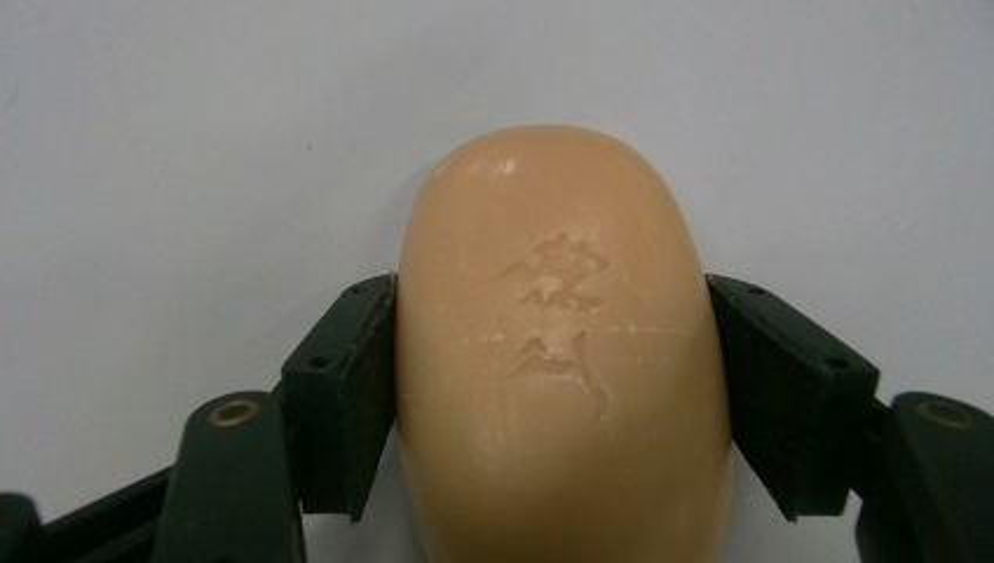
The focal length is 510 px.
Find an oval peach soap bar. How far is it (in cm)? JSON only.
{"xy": [563, 407], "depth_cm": 7.0}
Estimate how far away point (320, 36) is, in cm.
13.7
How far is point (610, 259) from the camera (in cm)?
7.9
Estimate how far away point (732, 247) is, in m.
0.115
